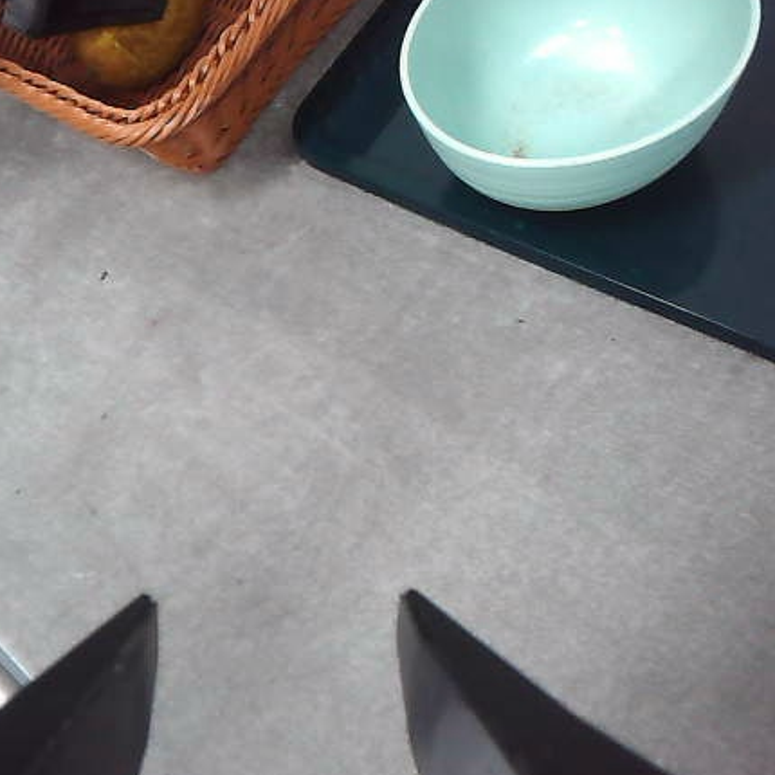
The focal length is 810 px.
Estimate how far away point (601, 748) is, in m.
0.079
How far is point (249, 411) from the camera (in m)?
0.338
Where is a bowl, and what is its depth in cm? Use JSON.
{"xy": [577, 85], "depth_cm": 34.5}
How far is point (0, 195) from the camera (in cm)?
44.4
